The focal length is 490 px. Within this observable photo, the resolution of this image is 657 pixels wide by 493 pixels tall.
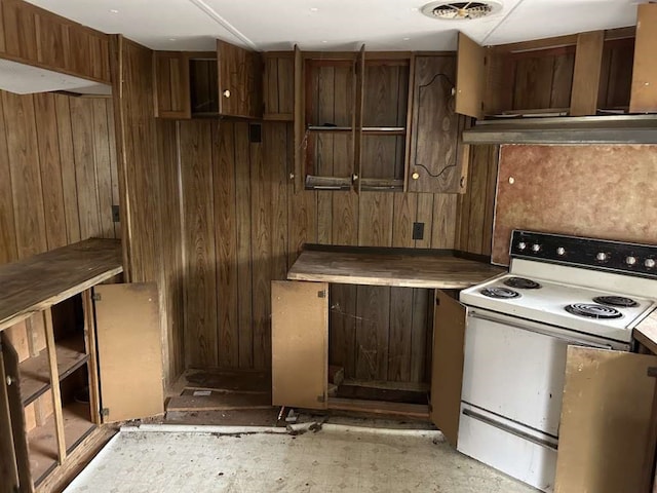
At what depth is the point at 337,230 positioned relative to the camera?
10.1 feet

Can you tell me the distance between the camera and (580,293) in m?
2.36

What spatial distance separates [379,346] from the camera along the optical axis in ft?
10.4

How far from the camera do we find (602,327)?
192 cm

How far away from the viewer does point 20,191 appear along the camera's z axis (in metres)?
2.60

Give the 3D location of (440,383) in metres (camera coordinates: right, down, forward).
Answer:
(0.58, 0.71, 2.57)

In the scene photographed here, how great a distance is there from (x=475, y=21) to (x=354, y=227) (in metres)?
1.37

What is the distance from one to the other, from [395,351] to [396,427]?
54 centimetres

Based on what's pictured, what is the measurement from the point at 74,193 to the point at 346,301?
1.75 meters

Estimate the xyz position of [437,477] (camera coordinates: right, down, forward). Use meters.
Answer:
(0.52, 1.09, 2.35)

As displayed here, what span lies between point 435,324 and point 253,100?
1.57 metres

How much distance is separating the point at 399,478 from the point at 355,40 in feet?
6.97

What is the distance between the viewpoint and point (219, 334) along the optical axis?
3299 mm

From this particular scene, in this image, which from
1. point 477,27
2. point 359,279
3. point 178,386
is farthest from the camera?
point 178,386

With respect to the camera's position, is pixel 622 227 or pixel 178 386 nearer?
pixel 622 227

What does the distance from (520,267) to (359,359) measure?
118cm

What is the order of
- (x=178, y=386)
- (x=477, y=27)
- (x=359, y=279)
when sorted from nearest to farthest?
(x=477, y=27) → (x=359, y=279) → (x=178, y=386)

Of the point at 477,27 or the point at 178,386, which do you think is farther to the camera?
the point at 178,386

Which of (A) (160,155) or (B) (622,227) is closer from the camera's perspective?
(B) (622,227)

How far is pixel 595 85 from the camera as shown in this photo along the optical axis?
2.22 metres

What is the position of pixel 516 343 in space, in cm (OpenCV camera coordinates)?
(82, 42, 216)

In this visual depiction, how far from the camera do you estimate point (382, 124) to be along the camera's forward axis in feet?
9.44

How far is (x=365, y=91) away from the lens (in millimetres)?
2846
